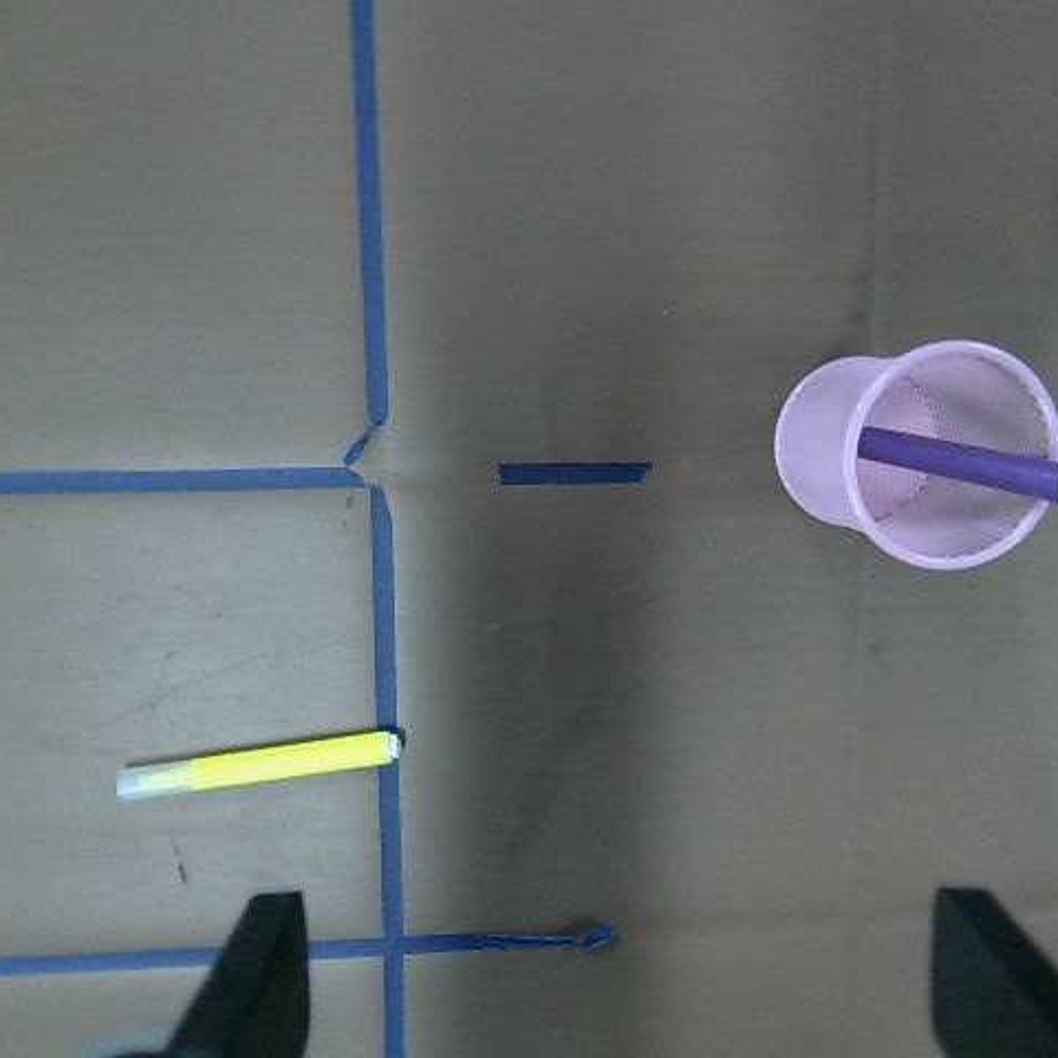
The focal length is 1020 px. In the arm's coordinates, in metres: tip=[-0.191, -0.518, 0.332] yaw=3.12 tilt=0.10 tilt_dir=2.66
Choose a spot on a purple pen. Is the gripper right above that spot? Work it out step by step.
Purple pen: at (1021, 474)
Spot straight below the gripper: (509, 549)
Error right in the image ≈ 0.178 m
Error up in the image ≈ 0.046 m
Image right, in the arm's axes = (cos(yaw), sin(yaw)) = (cos(3.12), sin(3.12)) = (-1.000, 0.022)
Image up, in the arm's axes = (-sin(yaw), cos(yaw)) = (-0.022, -1.000)
Move = error right × image right + error up × image up = 0.178 × (-1.000, 0.022) + 0.046 × (-0.022, -1.000) = (-0.179, -0.042) m
New position = tip + move = (-0.191, -0.518) + (-0.179, -0.042) = (-0.370, -0.560) m
Length of the move = √((-0.179)² + (-0.042)²) = 0.184 m
Lined up (within 0.02 m)? 0.184 ≥ 0.02, so no
